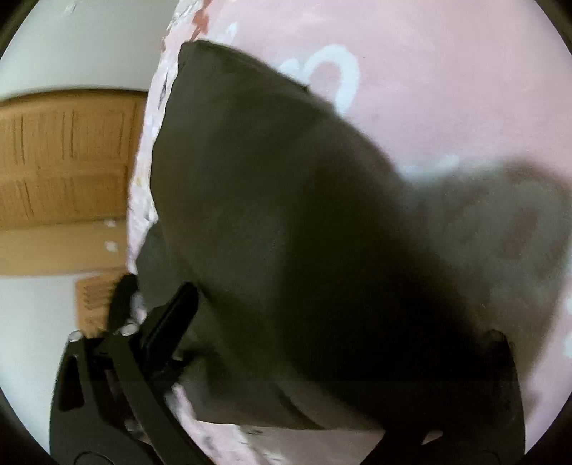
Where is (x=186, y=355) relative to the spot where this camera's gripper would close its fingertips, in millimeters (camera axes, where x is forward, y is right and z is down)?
(95, -128, 129)

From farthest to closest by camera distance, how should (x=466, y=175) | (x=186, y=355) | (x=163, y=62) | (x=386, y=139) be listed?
(x=163, y=62)
(x=186, y=355)
(x=386, y=139)
(x=466, y=175)

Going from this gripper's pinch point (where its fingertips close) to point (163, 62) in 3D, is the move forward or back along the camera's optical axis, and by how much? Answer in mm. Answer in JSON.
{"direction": "forward", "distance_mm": 369}

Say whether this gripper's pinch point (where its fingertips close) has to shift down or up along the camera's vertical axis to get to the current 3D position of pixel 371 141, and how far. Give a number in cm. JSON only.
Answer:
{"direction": "up", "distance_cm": 7.3}

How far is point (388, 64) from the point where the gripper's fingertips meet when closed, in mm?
131

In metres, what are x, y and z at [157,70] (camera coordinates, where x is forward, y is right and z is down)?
(0.578, -0.495, -0.594)

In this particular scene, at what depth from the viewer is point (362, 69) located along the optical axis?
0.268 ft

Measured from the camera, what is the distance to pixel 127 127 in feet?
3.709

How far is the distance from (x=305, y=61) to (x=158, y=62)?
1.706 metres

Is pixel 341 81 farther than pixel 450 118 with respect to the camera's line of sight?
Yes

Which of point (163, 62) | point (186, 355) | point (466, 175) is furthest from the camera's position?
point (163, 62)

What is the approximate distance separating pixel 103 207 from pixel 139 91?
96.0cm

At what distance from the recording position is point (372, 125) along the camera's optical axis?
8.4cm

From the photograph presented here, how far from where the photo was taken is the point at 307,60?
10.5 cm

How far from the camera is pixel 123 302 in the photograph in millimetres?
832

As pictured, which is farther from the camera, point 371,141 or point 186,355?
point 186,355

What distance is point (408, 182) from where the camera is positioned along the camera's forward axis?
7.4 centimetres

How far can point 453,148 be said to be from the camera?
6.0 cm

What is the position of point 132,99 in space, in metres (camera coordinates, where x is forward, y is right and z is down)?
(1.033, -1.037, -0.847)

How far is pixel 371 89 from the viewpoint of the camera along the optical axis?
0.265ft

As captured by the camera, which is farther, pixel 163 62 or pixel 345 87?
pixel 163 62

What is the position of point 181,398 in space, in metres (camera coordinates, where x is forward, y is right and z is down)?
(0.560, -0.393, 0.644)

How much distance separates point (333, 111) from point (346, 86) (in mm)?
15

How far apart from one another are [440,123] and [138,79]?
1.810 meters

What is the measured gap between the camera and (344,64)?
0.088 meters

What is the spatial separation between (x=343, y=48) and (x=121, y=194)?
1905 mm

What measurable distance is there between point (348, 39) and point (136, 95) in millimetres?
1647
